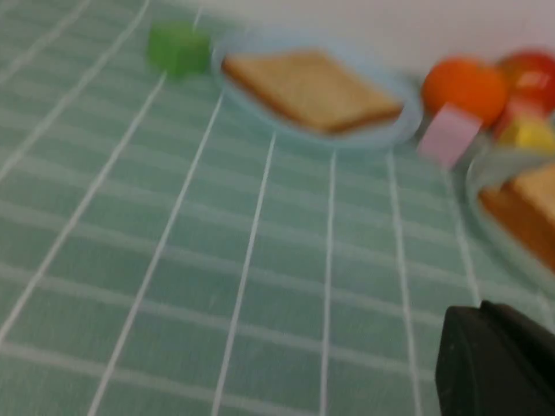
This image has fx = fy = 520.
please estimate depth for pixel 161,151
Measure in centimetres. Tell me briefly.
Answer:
The camera is separated from pixel 161,151 by 37.9 cm.
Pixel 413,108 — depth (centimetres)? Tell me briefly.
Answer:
The picture puts pixel 413,108 at a depth of 48.7 cm.
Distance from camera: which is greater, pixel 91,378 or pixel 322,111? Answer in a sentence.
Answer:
Between pixel 91,378 and pixel 322,111, the greater distance from the camera belongs to pixel 322,111.
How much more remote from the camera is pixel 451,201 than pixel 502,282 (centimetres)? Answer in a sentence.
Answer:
How much farther pixel 451,201 is than pixel 502,282 from the camera: 6.6 cm.
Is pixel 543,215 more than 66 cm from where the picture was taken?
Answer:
no
